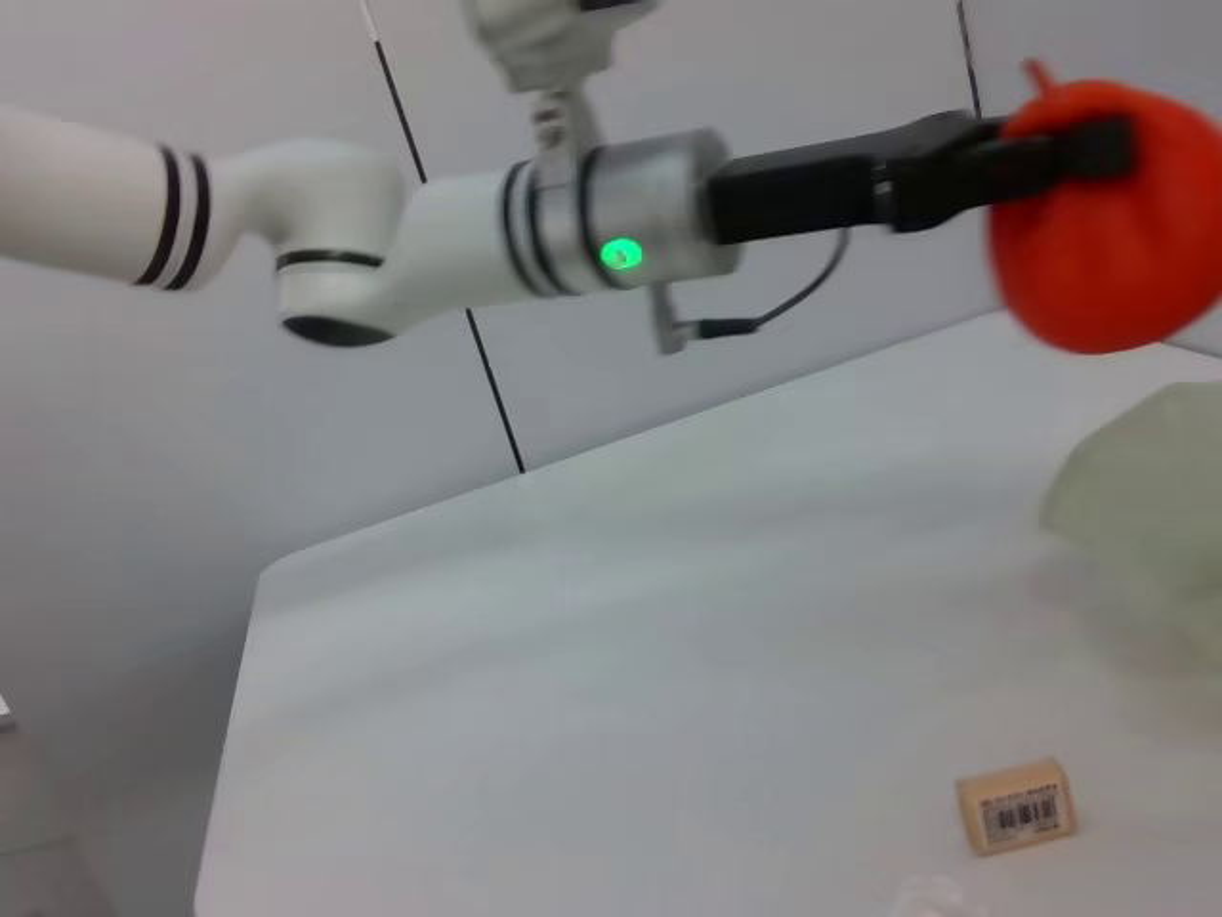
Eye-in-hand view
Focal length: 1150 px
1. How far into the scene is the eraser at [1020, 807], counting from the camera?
Depth: 351 millimetres.
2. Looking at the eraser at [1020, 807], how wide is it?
33 millimetres
